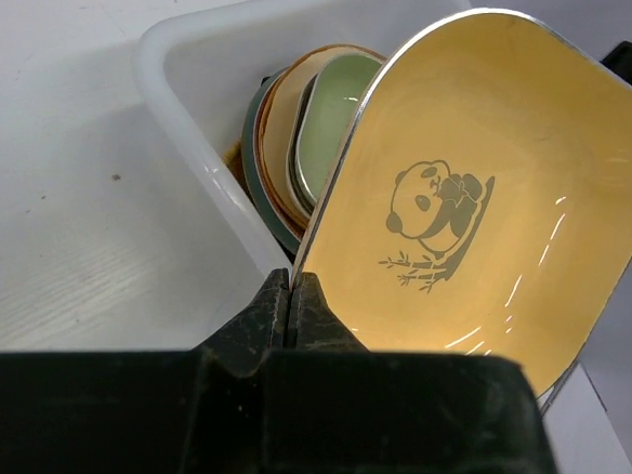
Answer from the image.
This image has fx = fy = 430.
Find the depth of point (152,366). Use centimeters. 3cm
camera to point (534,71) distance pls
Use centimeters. 16cm
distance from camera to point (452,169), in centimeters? 18cm
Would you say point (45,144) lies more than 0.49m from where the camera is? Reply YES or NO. NO
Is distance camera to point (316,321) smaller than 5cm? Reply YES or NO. NO
